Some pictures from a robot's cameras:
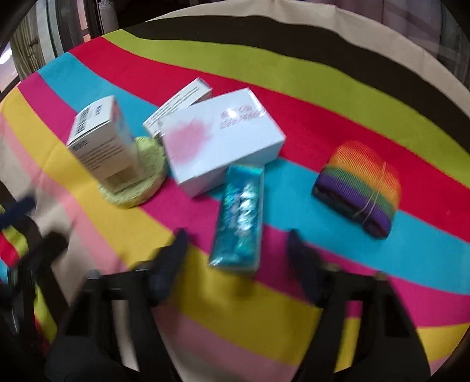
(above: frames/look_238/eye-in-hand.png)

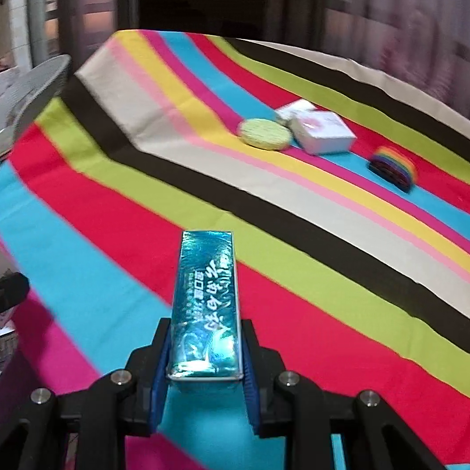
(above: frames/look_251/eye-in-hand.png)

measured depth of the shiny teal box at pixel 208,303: 11 cm.
